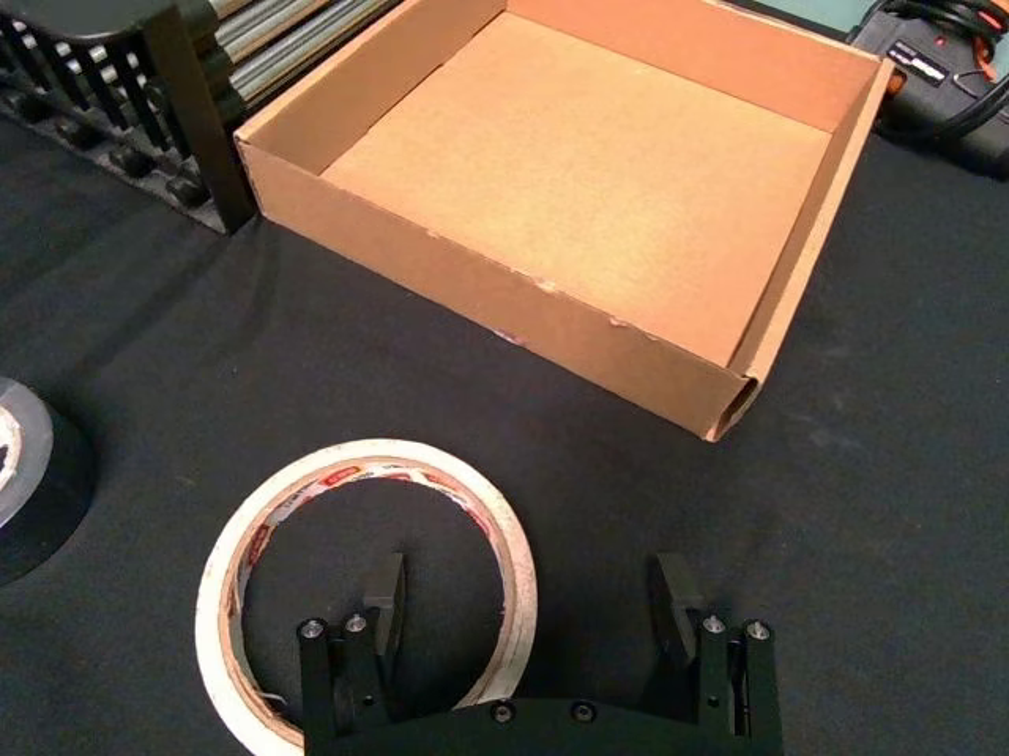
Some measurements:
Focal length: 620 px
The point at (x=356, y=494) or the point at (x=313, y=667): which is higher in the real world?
the point at (x=313, y=667)
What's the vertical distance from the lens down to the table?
185 millimeters
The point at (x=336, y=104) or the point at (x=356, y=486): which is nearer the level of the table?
the point at (x=356, y=486)
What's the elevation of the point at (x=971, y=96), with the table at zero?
29 millimeters
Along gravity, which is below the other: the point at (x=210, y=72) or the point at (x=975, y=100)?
the point at (x=975, y=100)
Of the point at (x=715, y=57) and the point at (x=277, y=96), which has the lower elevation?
the point at (x=715, y=57)
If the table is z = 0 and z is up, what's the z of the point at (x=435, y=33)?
19 millimeters
